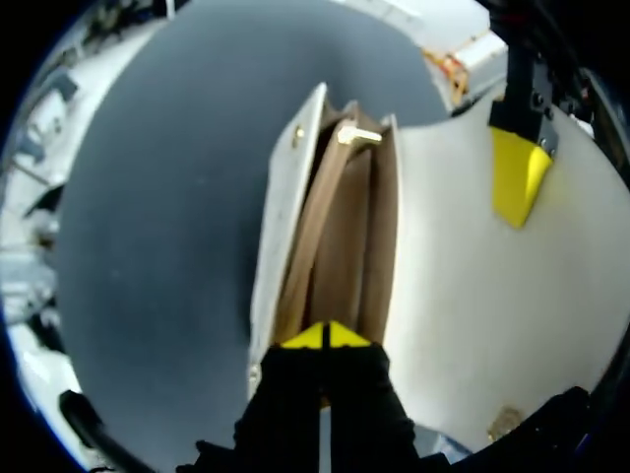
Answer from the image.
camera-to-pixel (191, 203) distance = 0.168 meters.
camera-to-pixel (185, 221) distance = 0.164 meters.
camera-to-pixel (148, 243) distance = 0.147 meters.
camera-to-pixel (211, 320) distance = 0.166 meters.
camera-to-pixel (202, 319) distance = 0.163 meters.
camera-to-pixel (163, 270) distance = 0.152 meters.
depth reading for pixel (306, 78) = 0.227 meters.
